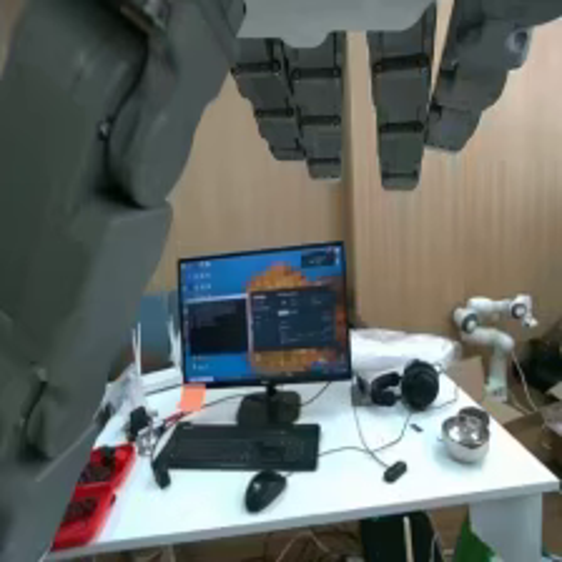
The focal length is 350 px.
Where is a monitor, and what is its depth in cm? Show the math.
Position in the image: (269, 319)
Endpoints: (181, 328), (346, 317)
Apparent size = sqrt((346 - 181)^2 + (328 - 317)^2) = 165 px
Actual size ≈ 53.4 cm
Depth = focal length * actual size / apparent size = 350 * 53.4 / 165 = 113.3 cm
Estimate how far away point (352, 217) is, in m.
2.538
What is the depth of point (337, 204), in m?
2.757
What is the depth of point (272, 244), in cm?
278.4
